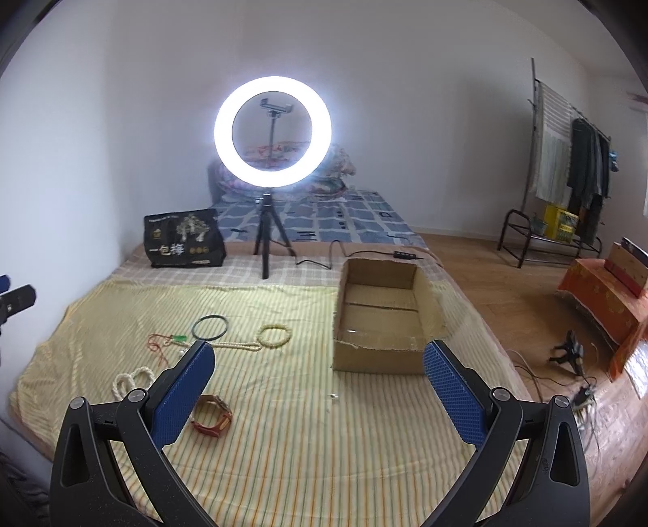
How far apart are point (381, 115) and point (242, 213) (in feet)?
3.926

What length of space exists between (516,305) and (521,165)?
4.611ft

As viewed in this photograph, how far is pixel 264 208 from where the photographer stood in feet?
1.925

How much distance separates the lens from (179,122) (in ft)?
2.672

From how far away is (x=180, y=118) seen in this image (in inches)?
32.02

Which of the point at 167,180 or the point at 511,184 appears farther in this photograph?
the point at 511,184

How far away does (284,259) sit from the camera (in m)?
0.672

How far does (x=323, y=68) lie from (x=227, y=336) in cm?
177.1

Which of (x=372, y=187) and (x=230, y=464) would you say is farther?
(x=372, y=187)

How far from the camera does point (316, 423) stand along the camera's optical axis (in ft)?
0.900

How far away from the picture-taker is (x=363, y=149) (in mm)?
1606

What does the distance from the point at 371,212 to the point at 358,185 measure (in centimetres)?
62.3

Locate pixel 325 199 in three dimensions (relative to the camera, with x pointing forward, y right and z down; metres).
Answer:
(1.325, 0.033, -0.384)

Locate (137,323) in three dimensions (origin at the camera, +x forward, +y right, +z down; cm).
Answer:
(39.9, -36.6, 10.9)

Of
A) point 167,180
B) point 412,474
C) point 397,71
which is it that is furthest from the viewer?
point 397,71

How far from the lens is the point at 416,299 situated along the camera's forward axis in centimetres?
49.8

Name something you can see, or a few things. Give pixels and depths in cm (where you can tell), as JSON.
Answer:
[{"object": "watch", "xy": [213, 418], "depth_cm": 26.7}, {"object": "clothes rack", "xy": [567, 183]}, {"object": "cable", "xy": [319, 263]}, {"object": "open cardboard box", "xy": [385, 312], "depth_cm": 47.0}]

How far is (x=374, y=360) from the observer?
32.3 cm
